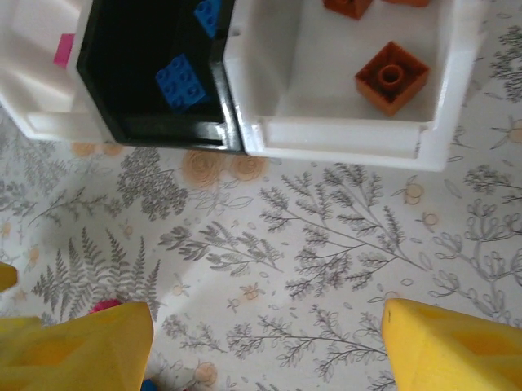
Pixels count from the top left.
If the picture were rotated 90 degrees to the right, would the blue lego at [178, 81] sit above or below the orange-brown lego at [394, 76]?
=> above
Which image half, left or right, should the arm drop a lid in so it shares a side with the blue lego at [178, 81]?
=> left
